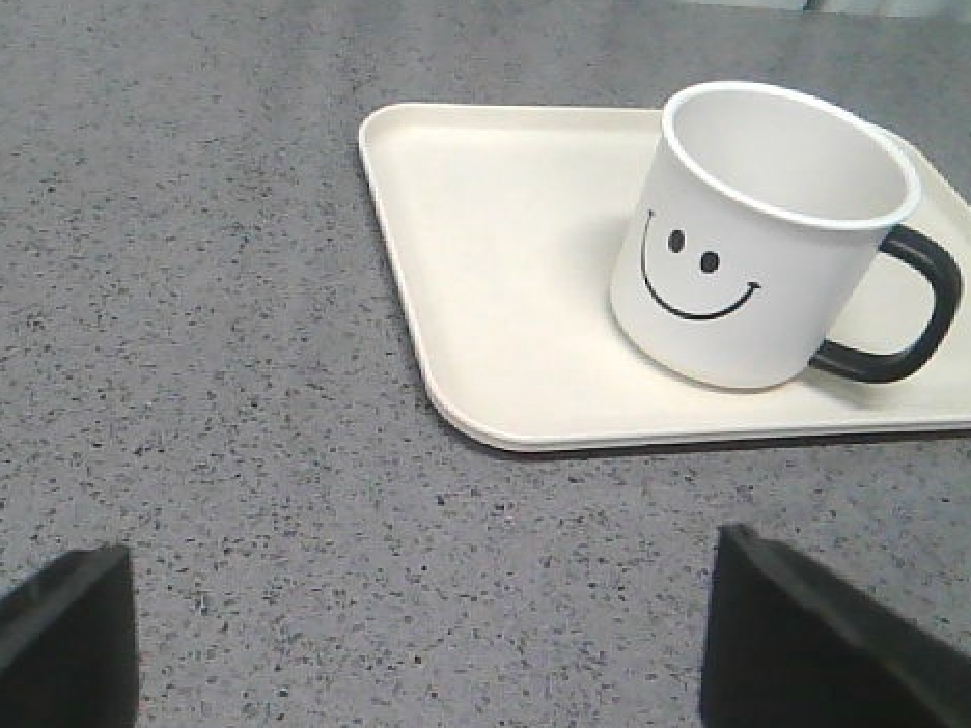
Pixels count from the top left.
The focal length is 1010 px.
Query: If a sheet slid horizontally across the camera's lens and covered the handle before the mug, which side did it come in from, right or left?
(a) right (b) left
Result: a
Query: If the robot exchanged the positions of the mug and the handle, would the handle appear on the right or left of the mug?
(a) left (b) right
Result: a
